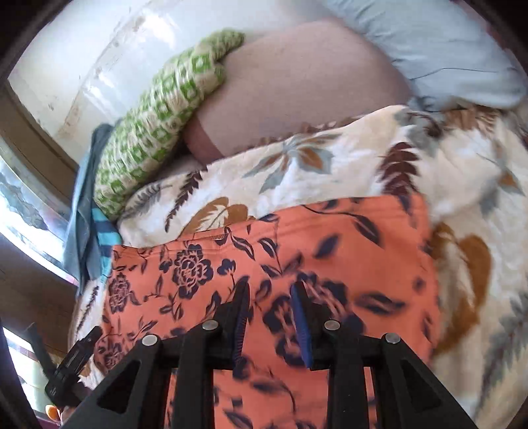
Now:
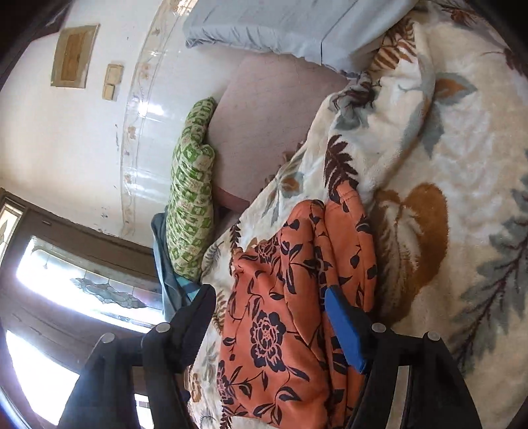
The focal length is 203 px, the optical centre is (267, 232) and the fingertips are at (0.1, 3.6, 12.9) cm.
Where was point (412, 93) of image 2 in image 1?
[489, 164]
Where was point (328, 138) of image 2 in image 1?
[393, 140]
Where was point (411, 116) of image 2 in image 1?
[488, 180]
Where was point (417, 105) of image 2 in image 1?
[493, 175]
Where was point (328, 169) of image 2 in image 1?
[389, 169]
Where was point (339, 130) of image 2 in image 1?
[410, 141]
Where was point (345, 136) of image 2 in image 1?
[417, 150]
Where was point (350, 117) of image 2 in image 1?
[420, 138]
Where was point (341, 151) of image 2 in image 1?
[410, 161]
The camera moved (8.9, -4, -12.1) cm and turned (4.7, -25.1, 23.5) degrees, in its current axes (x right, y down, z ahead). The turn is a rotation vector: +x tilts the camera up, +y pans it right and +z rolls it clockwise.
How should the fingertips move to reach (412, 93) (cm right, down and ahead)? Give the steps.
Match in image 1: (489, 164)
Lens distortion: too large to triangulate
Depth by eye ≈ 13.5 cm
Right of the camera ≈ 15.5 cm
Down from the camera ≈ -14.8 cm
From the fingertips = (right, down, depth) - fingertips = (15.5, -14.8, 13.5) - (0.1, 3.6, 12.9) = (15.4, -18.4, 0.6) cm
Would closing now pinch that exact spot? no
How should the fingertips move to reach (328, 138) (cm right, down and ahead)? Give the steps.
Match in image 1: (393, 140)
Lens distortion: too large to triangulate
Depth by eye ≈ 25.4 cm
Right of the camera ≈ 8.5 cm
Down from the camera ≈ -13.3 cm
From the fingertips = (right, down, depth) - fingertips = (8.5, -13.3, 25.4) - (0.1, 3.6, 12.9) = (8.4, -16.9, 12.5) cm
Would closing now pinch that exact spot? no
